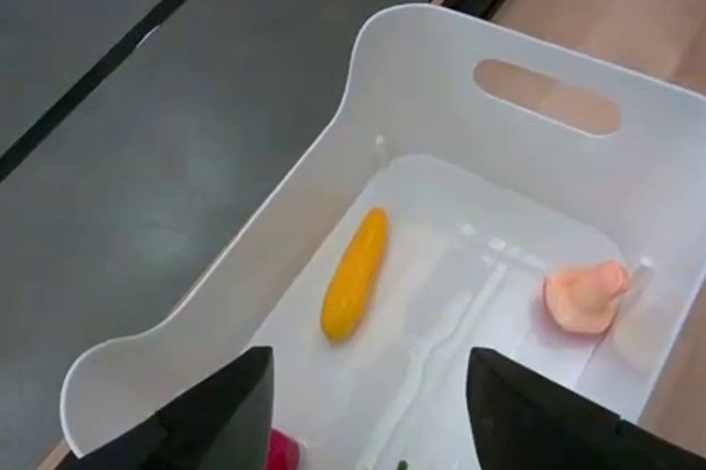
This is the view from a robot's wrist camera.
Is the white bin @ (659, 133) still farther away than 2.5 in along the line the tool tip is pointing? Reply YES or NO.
YES.
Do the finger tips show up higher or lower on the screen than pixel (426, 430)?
Higher.
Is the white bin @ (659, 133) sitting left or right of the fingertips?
Right.
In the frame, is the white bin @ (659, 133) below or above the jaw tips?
Above.
